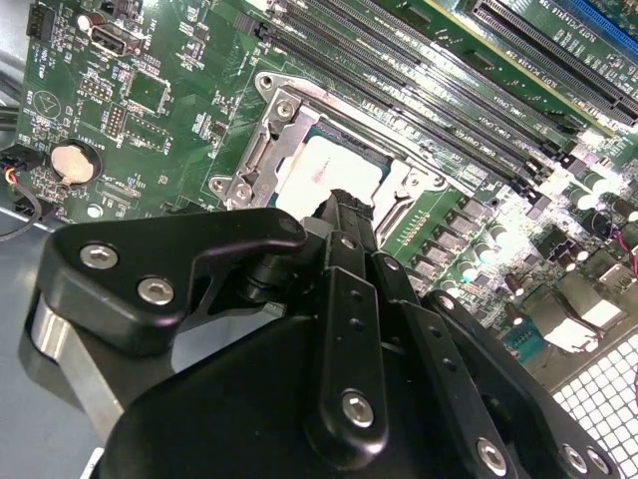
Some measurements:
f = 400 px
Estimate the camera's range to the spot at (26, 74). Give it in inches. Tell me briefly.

I'd say 7 inches.

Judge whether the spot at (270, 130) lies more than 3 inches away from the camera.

yes

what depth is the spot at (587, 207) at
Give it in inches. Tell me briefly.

Somewhere near 7 inches.

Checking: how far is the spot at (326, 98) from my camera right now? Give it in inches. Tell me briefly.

Estimated at 7 inches.

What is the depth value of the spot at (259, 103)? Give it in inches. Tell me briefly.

That's 7 inches.

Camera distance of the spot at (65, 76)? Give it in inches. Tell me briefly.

The depth is 7 inches.

